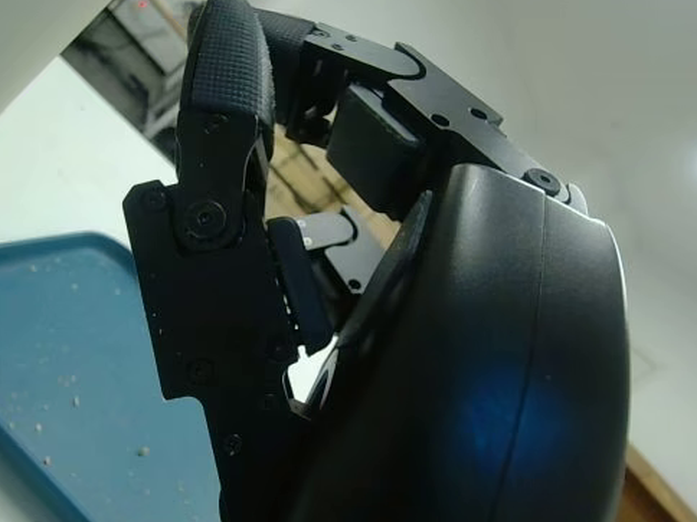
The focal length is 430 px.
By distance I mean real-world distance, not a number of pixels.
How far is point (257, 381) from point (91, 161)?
299mm

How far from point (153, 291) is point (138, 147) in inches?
15.03

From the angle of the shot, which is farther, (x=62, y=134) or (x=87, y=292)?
(x=62, y=134)

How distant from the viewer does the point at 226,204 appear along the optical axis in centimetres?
7.5

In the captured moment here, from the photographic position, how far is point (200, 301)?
7.4cm

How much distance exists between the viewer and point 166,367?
73 millimetres

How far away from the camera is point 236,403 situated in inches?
2.90

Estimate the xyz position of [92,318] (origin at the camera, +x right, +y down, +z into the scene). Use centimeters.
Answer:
(-12.3, 2.8, 20.1)

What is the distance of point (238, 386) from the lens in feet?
0.242

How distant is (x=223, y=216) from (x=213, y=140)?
0.013m

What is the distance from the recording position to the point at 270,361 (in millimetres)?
75

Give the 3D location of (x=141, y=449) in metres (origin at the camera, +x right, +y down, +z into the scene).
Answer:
(-0.087, 0.080, 0.177)

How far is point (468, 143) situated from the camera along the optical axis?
0.101 meters

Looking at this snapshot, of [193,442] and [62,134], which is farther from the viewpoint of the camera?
[62,134]

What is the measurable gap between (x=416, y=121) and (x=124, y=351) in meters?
0.178

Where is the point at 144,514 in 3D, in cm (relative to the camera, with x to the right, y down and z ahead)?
(-7.7, 9.6, 15.8)

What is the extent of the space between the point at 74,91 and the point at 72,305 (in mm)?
263

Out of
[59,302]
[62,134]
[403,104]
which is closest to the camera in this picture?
[403,104]

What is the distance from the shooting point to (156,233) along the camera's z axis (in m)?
0.074

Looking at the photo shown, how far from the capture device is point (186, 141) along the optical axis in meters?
0.074

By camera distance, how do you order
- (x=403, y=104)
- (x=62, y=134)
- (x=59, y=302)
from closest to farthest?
(x=403, y=104)
(x=59, y=302)
(x=62, y=134)
